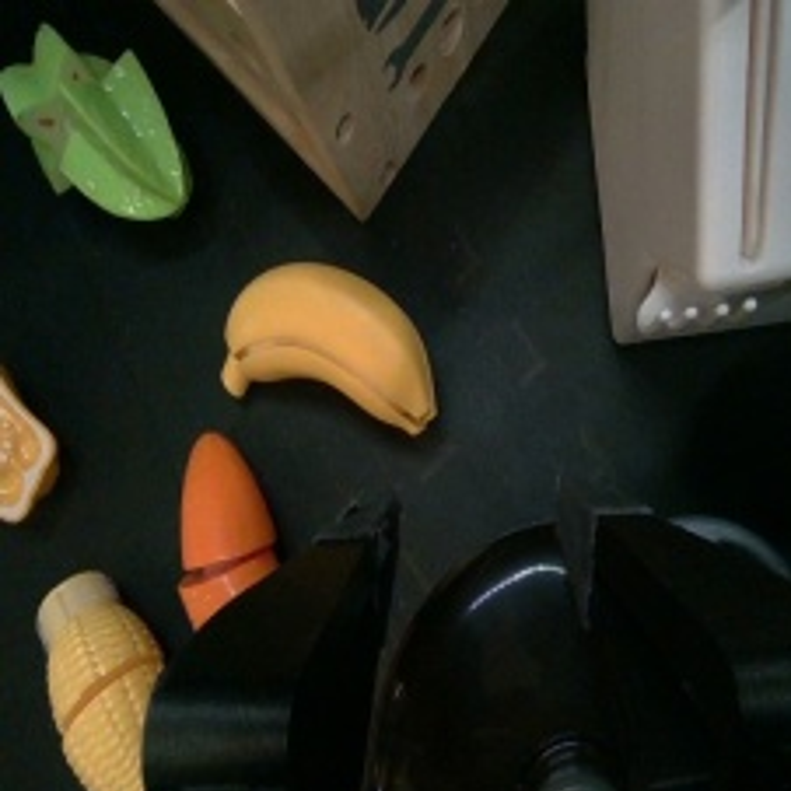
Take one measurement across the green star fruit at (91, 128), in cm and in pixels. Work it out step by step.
True span ≈ 5.6 cm
Endpoints: (36, 156), (154, 97)
Span in the image = √((154 - 36)² + (156 - 97)²) = 132 px
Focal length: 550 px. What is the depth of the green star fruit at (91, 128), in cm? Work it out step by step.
Depth = focal length · true span / span in the image = 550 · 5.6 / 132 = 23.3 cm
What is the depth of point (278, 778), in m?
0.070
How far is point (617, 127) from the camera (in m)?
0.171
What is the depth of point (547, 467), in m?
0.204
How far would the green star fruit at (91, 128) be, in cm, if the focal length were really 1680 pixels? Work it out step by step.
Depth = focal length · true span / span in the image = 1680 · 5.6 / 132 = 71.3 cm
